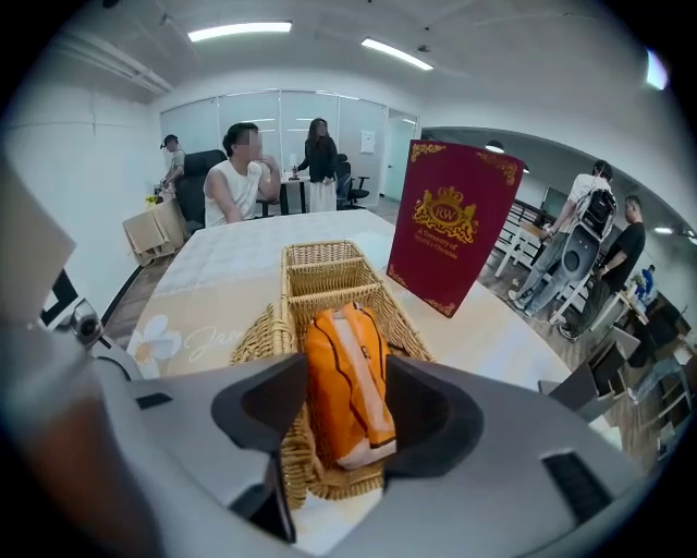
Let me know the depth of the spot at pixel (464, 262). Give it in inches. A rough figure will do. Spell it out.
Nine inches.
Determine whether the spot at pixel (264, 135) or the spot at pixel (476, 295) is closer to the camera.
The spot at pixel (476, 295).
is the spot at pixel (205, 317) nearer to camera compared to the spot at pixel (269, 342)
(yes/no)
No.
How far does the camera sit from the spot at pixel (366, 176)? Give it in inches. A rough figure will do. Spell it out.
One hundred thirty-one inches.
